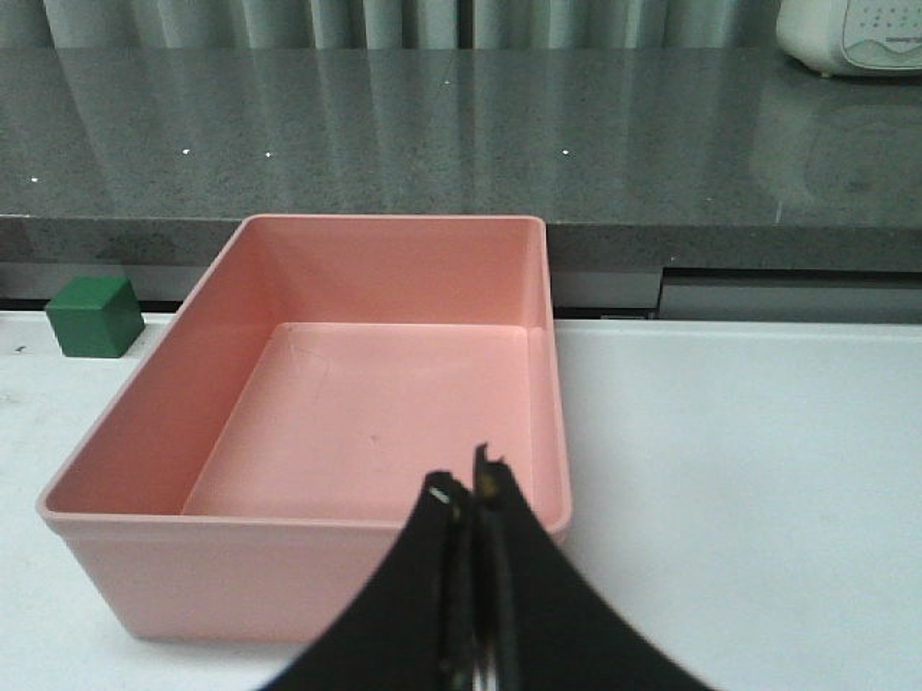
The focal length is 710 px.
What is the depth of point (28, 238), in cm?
61.1
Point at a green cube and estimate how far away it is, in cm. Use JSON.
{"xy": [94, 315], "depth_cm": 56.7}
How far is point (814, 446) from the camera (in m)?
0.486
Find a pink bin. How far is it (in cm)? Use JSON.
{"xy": [340, 360], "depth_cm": 57.2}
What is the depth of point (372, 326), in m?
0.614
